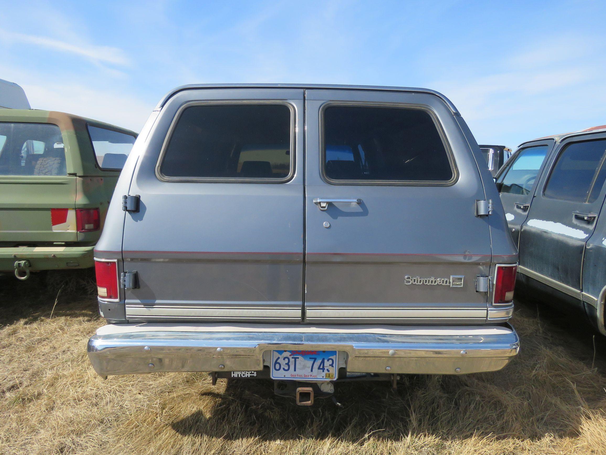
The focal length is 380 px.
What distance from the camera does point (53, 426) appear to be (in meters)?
2.24

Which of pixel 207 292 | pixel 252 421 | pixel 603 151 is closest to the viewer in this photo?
pixel 207 292

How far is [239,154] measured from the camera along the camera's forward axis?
2169mm

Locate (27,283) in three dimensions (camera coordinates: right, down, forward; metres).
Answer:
(-3.54, 0.72, 4.77)

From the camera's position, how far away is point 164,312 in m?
1.96

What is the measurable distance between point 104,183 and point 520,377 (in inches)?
166

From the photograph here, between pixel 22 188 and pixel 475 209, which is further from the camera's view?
pixel 22 188

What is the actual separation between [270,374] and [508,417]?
159 cm

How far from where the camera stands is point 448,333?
1.95 meters

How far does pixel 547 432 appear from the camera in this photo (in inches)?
90.5

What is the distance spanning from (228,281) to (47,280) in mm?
3815

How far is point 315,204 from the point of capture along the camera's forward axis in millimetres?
1982

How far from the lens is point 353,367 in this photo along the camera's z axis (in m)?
1.90

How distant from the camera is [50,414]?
235cm

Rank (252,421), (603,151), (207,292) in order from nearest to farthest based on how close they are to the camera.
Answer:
(207,292), (252,421), (603,151)

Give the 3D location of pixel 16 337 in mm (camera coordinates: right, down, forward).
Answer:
(-2612, 1001, 3368)

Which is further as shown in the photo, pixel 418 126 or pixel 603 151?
pixel 603 151

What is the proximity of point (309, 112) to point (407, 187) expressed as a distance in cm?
68

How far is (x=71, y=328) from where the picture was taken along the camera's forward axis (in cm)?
355

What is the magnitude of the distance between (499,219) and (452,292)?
46 cm

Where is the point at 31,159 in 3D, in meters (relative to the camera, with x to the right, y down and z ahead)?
(-2.67, -0.67, 3.68)

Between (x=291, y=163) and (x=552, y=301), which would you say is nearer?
(x=291, y=163)

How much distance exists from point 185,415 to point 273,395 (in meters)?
0.59
